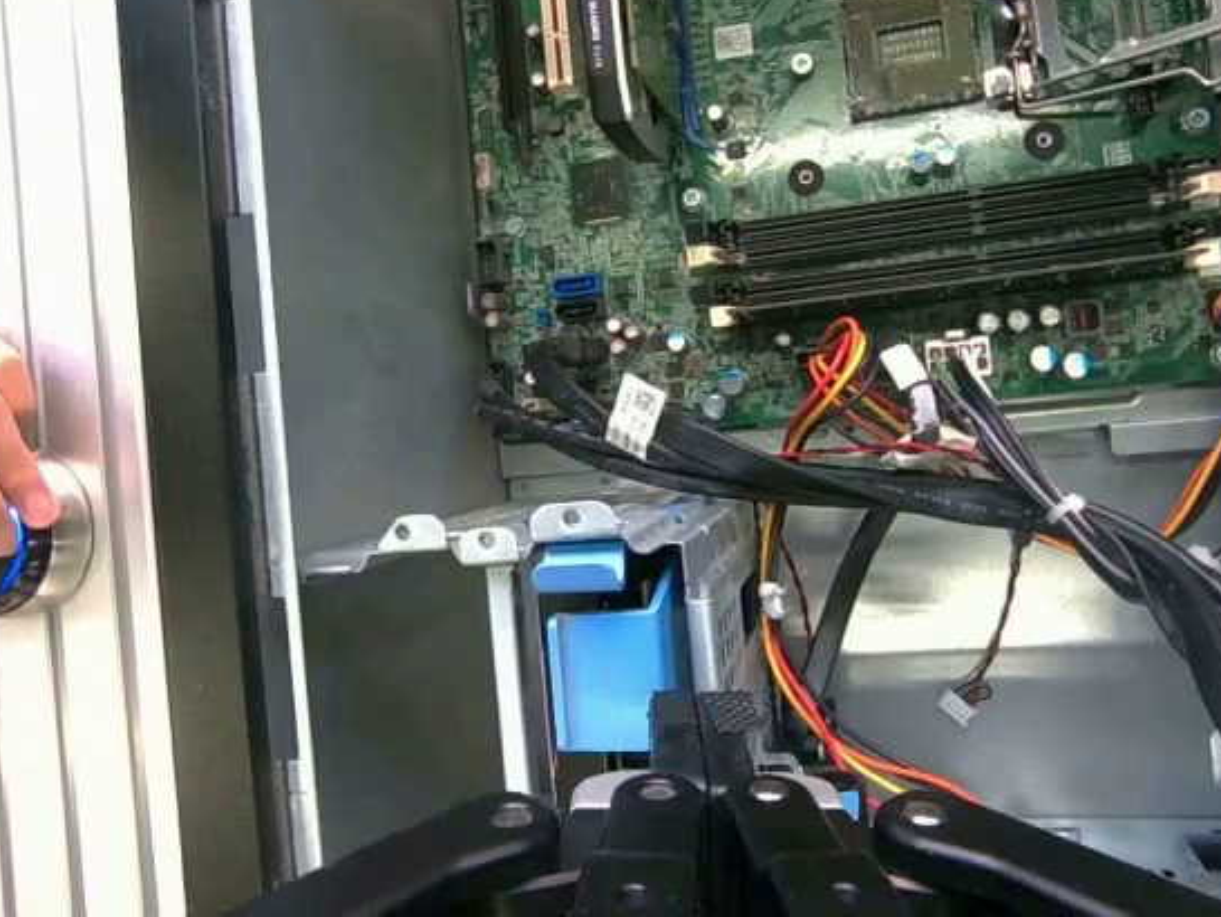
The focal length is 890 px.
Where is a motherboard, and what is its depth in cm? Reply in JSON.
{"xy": [915, 68], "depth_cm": 28.8}
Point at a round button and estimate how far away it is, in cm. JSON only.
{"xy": [32, 549], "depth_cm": 37.2}
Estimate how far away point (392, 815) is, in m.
0.24
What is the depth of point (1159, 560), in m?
0.21
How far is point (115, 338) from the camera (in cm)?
39.1
